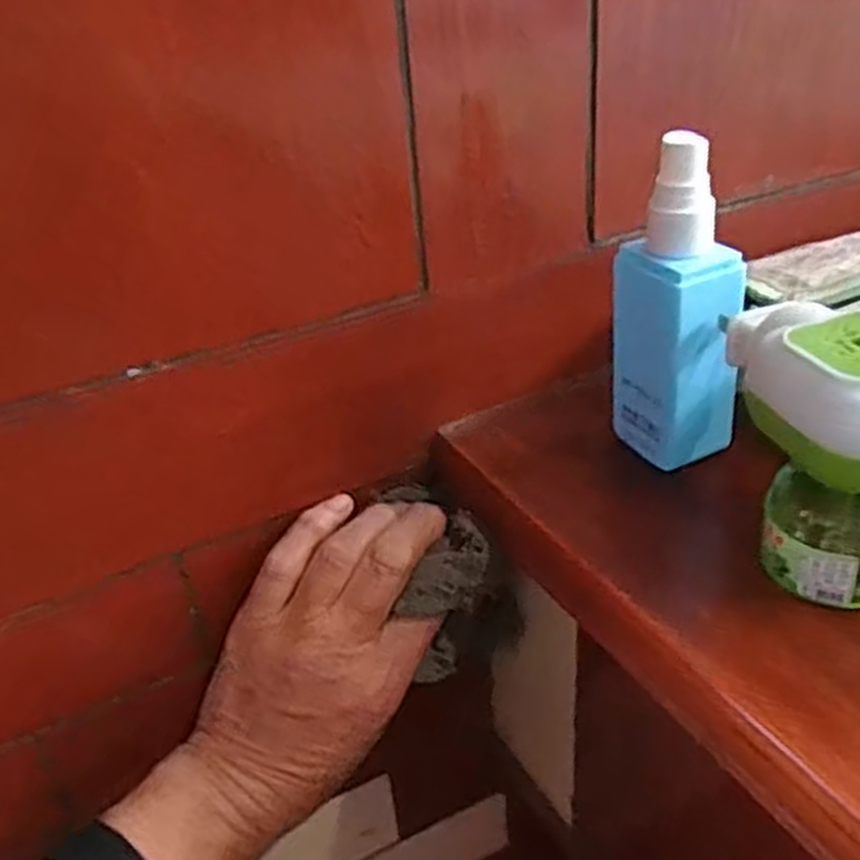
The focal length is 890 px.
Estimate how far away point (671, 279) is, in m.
0.311
